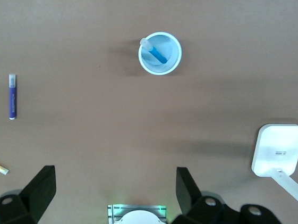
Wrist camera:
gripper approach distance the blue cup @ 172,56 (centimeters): 36
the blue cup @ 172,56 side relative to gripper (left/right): right
